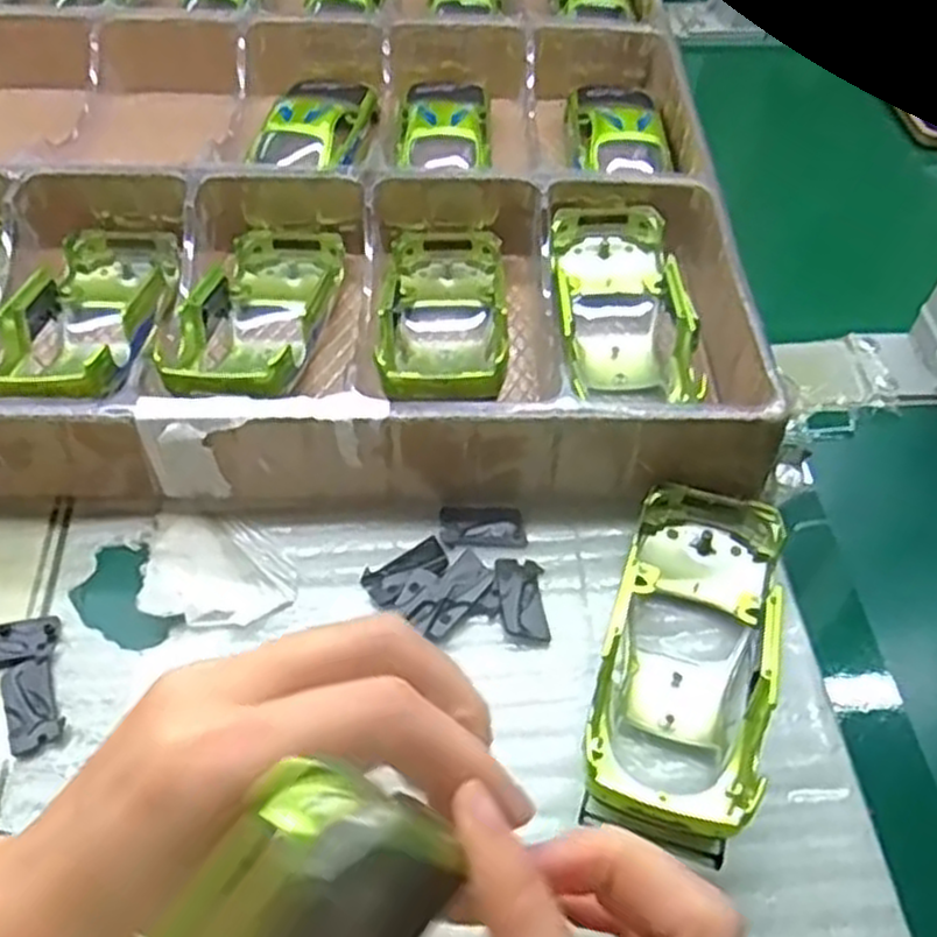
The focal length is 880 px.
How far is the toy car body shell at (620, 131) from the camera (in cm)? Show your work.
Endpoints: (569, 131), (665, 131)
True span ≈ 5.2 cm
Span in pixels = 665 - 569 = 96 px
Depth = focal length × true span / span in pixels = 880 × 5.2 / 96 = 47.7 cm
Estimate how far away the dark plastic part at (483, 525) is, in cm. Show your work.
Endpoints: (440, 527), (524, 527)
True span ≈ 3.3 cm
Span in pixels = 524 - 440 = 84 px
Depth = focal length × true span / span in pixels = 880 × 3.3 / 84 = 34.6 cm
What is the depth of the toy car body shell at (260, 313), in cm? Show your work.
Endpoints: (167, 389), (339, 232)
True span ≈ 10.1 cm
Span in pixels = √((339 - 167)² + (389 - 232)²) = 233 px
Depth = focal length × true span / span in pixels = 880 × 10.1 / 233 = 38.1 cm
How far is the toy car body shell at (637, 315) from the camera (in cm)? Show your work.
Endpoints: (629, 205), (629, 393)
True span ≈ 8.4 cm
Span in pixels = 393 - 205 = 188 px
Depth = focal length × true span / span in pixels = 880 × 8.4 / 188 = 39.3 cm
